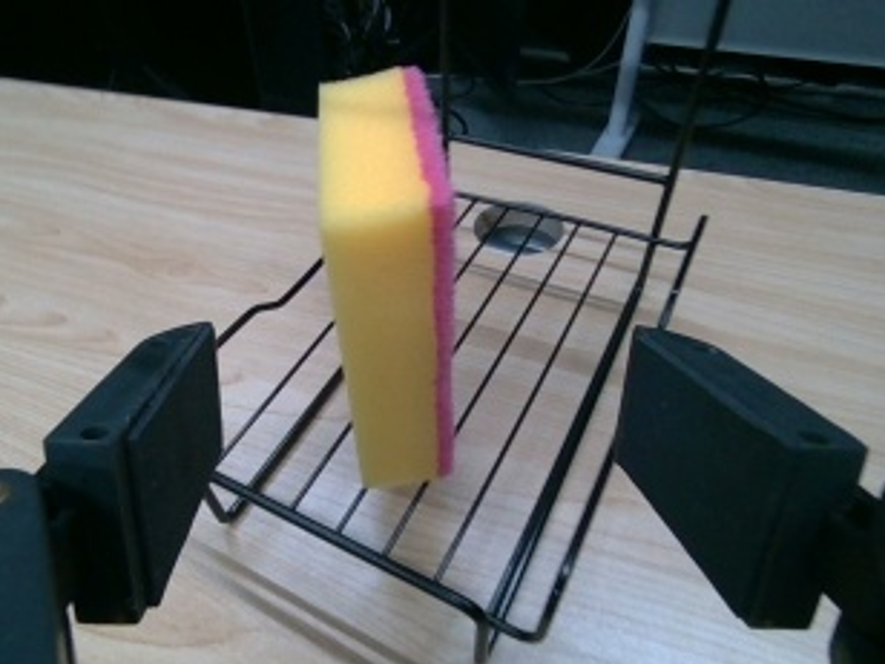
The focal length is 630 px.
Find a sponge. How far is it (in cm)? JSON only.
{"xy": [386, 185], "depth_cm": 13.8}
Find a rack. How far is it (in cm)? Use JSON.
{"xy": [475, 536], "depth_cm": 23.0}
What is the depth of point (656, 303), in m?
0.300
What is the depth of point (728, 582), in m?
0.076
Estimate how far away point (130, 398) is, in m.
0.077
